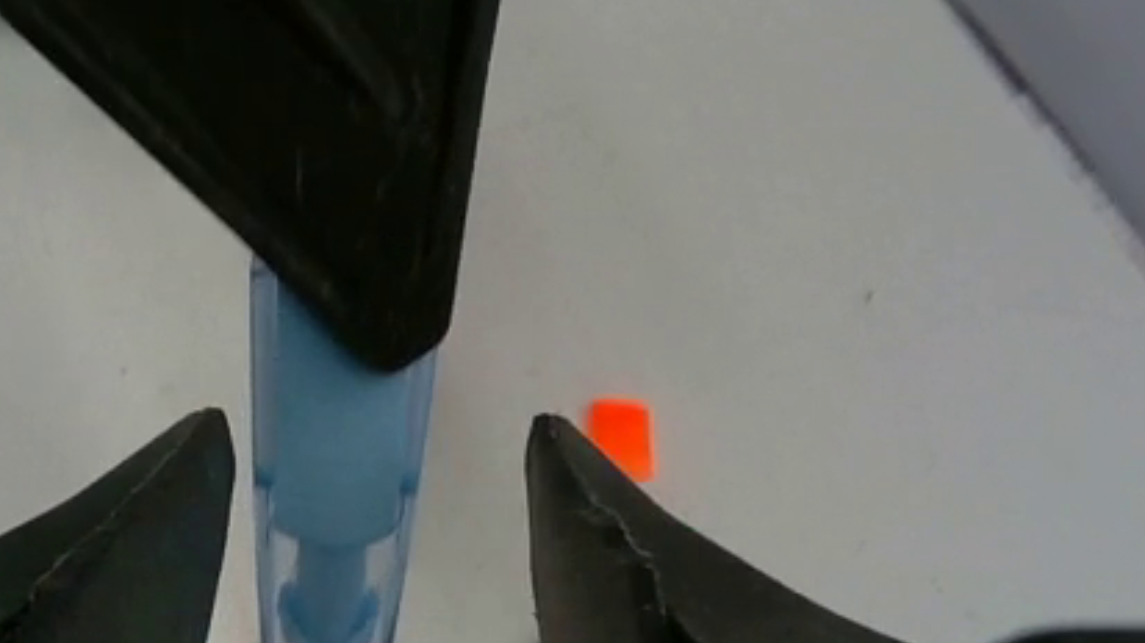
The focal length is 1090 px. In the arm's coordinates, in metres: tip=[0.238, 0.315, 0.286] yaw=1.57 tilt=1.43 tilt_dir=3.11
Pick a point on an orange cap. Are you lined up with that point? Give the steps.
Orange cap: pixel (622, 428)
Spot straight below the gripper: (365, 467)
Gap right in the picture ≈ 0.144 m
Gap up in the picture ≈ 0.129 m
Picture right, in the arm's axes = (cos(yaw), sin(yaw)) = (cos(1.57), sin(1.57)) = (0.001, 1.000)
Picture up, in the arm's axes = (-sin(yaw), cos(yaw)) = (-1.000, 0.001)
Move = gap right × picture right + gap up × picture up = 0.144 × (0.001, 1.000) + 0.129 × (-1.000, 0.001) = (-0.129, 0.144) m
Goal = tip + move = (0.238, 0.315) + (-0.129, 0.144) = (0.109, 0.459) m
Length of the move = √((-0.129)² + 0.144²) = 0.193 m
Lined up (within 0.02 m)? 0.193 ≥ 0.02, so no
